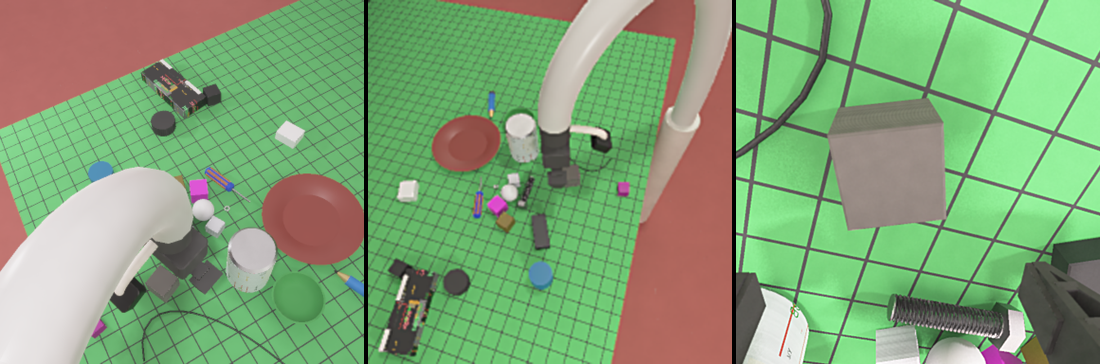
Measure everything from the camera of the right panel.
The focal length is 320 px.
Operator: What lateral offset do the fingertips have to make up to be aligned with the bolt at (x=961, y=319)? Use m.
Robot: 0.040 m right
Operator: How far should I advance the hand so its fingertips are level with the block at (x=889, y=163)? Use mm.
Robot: 18 mm
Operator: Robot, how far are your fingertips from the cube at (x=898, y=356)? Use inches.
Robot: 3.9 in
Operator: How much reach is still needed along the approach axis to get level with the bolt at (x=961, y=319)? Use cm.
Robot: 4.0 cm
